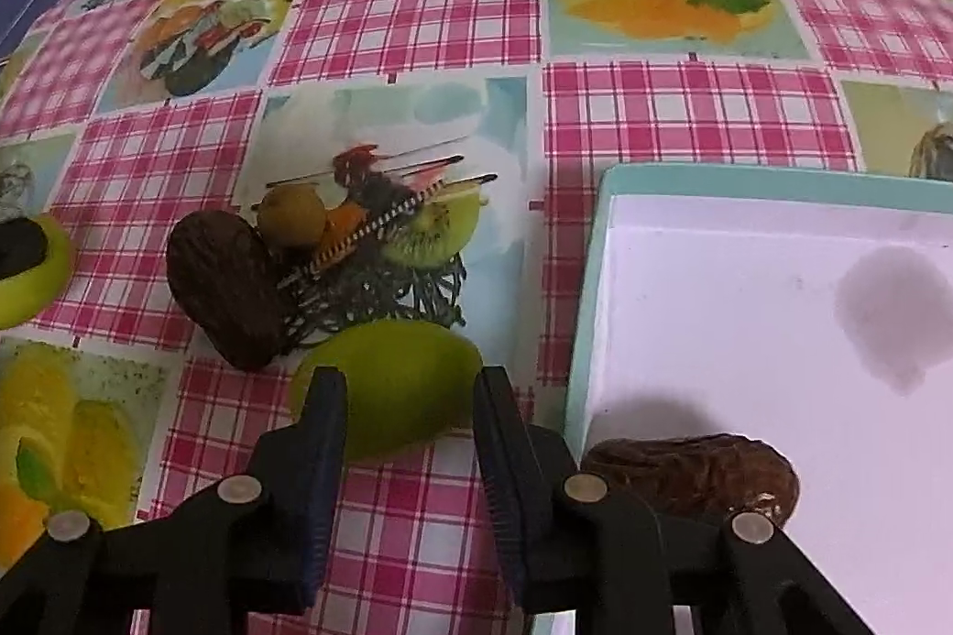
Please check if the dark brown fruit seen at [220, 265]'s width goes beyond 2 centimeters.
yes
